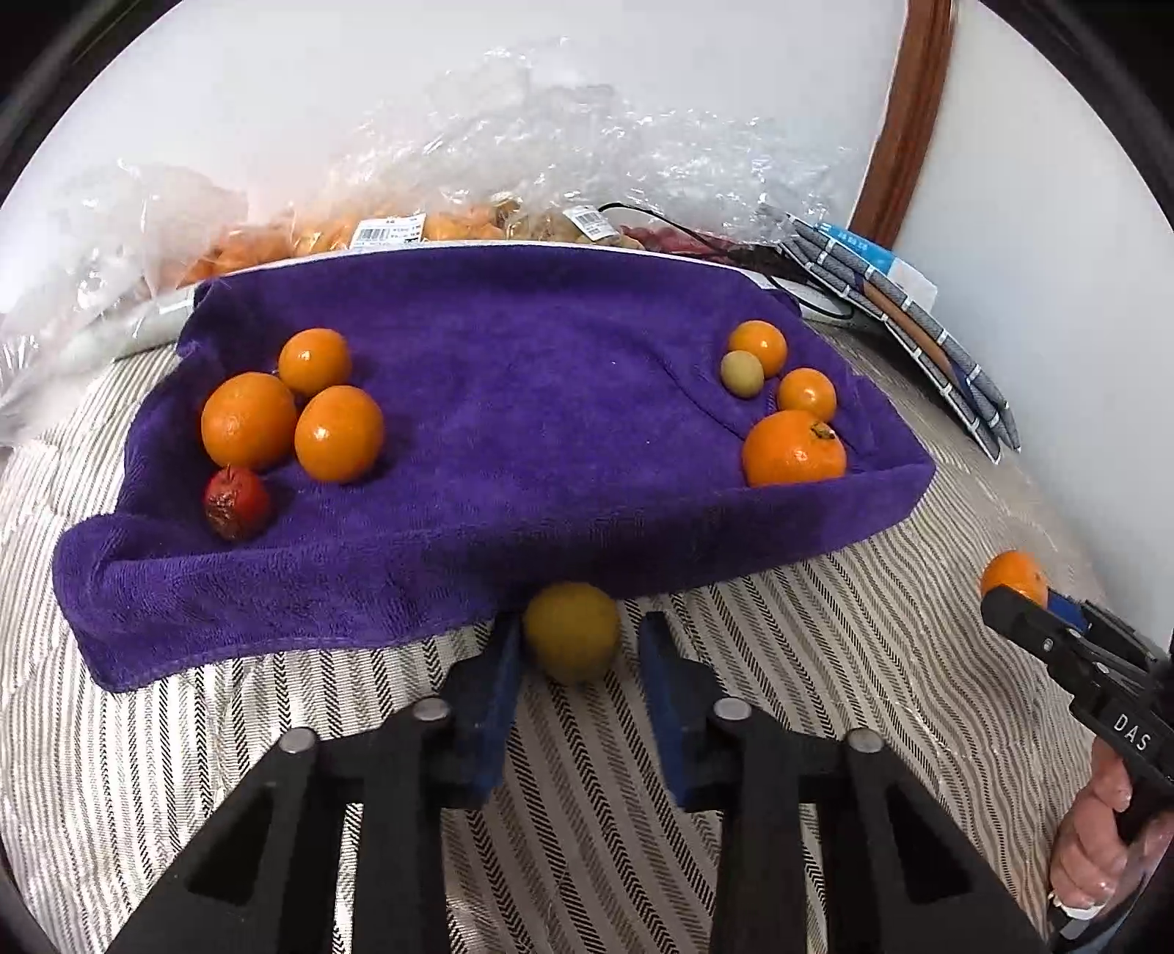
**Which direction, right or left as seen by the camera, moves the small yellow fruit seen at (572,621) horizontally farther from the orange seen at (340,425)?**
Right.

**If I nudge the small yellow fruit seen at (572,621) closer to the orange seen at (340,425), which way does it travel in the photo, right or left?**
Left.

